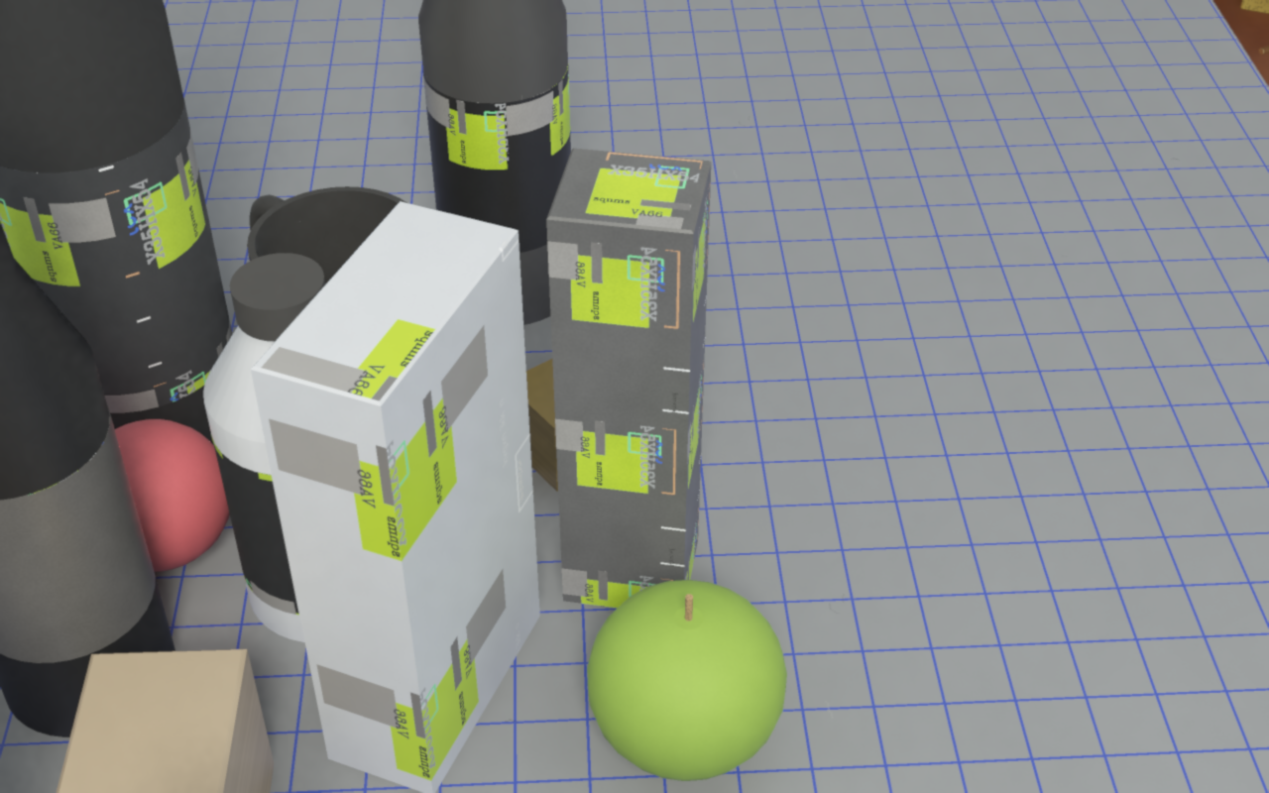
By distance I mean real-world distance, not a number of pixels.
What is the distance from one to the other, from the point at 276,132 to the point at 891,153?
31.7 centimetres

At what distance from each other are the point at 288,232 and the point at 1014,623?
12.98 inches

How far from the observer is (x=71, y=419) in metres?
0.503

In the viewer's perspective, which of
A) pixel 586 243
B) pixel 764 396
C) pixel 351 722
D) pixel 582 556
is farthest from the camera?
pixel 764 396

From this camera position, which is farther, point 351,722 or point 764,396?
point 764,396

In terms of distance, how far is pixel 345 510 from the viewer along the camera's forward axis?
1.574ft

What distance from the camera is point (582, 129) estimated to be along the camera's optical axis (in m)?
0.870

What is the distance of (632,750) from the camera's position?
540 millimetres

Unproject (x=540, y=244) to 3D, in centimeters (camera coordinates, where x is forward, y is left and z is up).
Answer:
(72.5, 4.0, 6.6)

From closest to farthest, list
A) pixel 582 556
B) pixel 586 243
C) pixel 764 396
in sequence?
pixel 586 243 < pixel 582 556 < pixel 764 396

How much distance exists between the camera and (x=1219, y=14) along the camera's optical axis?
3.152 ft

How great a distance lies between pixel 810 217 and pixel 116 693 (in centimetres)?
42.3

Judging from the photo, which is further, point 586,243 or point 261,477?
point 261,477

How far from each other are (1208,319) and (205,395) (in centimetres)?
44.4

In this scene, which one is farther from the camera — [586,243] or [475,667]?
[475,667]

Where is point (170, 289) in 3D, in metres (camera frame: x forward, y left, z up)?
(0.621, 0.172, 0.039)

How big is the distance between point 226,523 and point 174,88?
0.561 ft

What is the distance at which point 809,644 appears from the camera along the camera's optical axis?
610 millimetres

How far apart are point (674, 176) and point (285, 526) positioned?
0.528 feet

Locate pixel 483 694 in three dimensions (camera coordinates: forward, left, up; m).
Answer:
(0.582, 0.052, -0.103)

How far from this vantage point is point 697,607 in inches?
21.38

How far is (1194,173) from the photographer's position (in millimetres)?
839

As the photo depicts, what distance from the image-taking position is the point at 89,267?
599 mm
